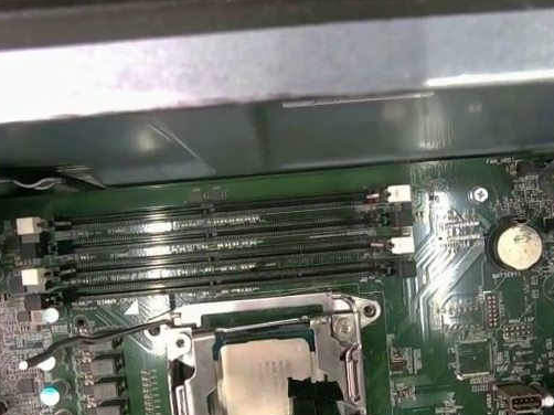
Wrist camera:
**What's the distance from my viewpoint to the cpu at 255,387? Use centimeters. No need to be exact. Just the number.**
18

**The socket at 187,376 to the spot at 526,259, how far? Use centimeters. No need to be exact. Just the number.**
16

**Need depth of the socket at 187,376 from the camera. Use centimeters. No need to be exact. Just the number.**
19

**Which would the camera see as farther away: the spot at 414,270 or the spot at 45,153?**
spot at 414,270

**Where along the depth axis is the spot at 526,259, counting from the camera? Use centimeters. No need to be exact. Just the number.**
18

